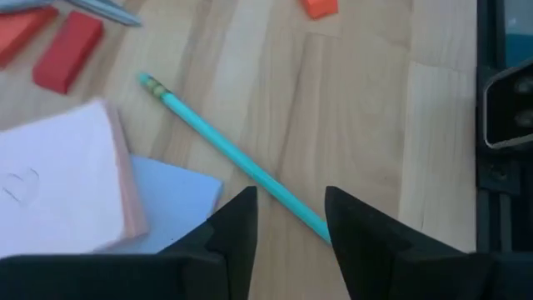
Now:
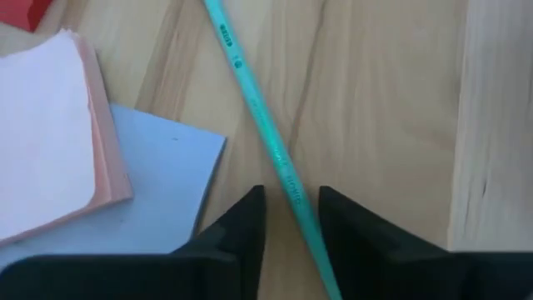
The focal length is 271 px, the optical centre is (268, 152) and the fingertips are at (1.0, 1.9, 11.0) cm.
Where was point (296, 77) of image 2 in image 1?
[278, 135]
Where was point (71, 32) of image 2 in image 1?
[100, 100]
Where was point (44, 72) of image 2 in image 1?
[80, 131]
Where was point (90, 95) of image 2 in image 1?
[115, 147]
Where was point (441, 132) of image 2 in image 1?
[389, 176]
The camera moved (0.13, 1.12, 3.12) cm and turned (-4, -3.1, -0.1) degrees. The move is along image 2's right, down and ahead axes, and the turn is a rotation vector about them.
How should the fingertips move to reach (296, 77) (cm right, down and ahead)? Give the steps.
Same point in image 1: (278, 135)
Lens distortion: small
With the camera's turn undone = (278, 135) rotated by (4, 3.1, 0.1) degrees = (293, 116)
Disparity in y = 116 - 77 = 39 px
Pixels from centre = 116 - 152 = -36 px
Depth = (focal length × move down - pixels from centre × move ahead) / disparity = (271 × 1.12 - (-36) × 3.12) / 39 = (303.52 - (-112.32)) / 39 = 415.84 / 39 = 10.7 cm
Right of the camera = (x - centre x) × depth / focal length = (296 - 268) × 10.7 / 271 = 1.1 cm
Down from the camera = (y - centre y) × depth / focal length = (77 - 152) × 10.7 / 271 = -3.0 cm
Offset = (right, down, depth) - fingertips = (1.1, -3.0, 10.7) - (1.0, 1.9, 11.0) = (0.1, -4.9, -0.3) cm
Would closing now pinch that exact spot? no
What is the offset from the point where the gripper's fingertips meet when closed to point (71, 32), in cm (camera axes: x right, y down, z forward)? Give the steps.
Same point in image 1: (100, 100)
Lens distortion: small
With the camera's turn undone = (100, 100) rotated by (4, 3.1, 0.1) degrees = (117, 82)
Disparity in y = 82 - 32 = 50 px
Pixels from centre = 82 - 152 = -70 px
Depth = (focal length × move down - pixels from centre × move ahead) / disparity = (271 × 1.12 - (-70) × 3.12) / 50 = (303.52 - (-218.4)) / 50 = 521.92 / 50 = 10.4 cm
Right of the camera ≈ -7.7 cm
Down from the camera ≈ -4.7 cm
Offset = (right, down, depth) - fingertips = (-7.7, -4.7, 10.4) - (1.0, 1.9, 11.0) = (-8.7, -6.6, -0.6) cm
Would closing now pinch that exact spot? no
